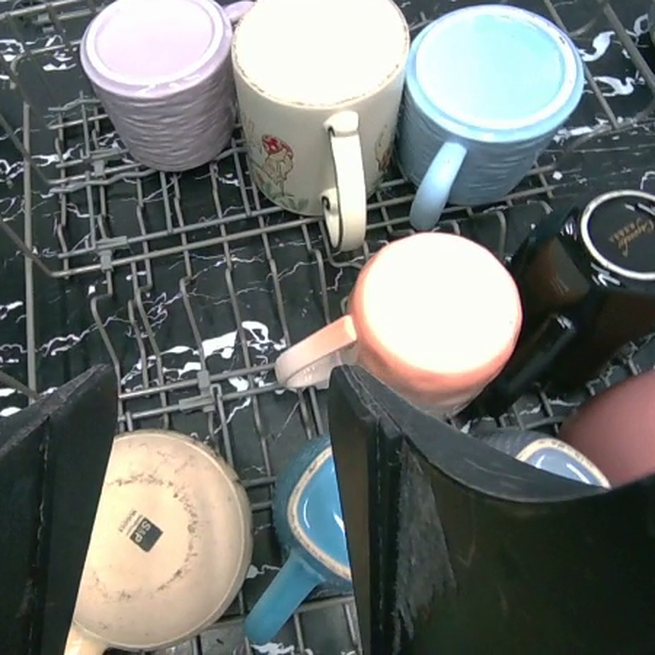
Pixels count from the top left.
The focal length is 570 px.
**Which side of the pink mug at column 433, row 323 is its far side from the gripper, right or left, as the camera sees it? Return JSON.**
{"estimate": "right"}

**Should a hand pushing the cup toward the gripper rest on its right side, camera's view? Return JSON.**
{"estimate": "yes"}

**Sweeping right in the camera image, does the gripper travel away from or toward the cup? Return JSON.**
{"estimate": "toward"}

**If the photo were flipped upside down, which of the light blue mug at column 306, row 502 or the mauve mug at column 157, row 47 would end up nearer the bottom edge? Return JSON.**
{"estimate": "the mauve mug"}

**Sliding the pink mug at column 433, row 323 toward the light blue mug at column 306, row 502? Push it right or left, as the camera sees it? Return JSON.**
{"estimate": "left"}

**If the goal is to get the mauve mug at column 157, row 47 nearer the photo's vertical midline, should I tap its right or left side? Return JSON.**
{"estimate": "left"}

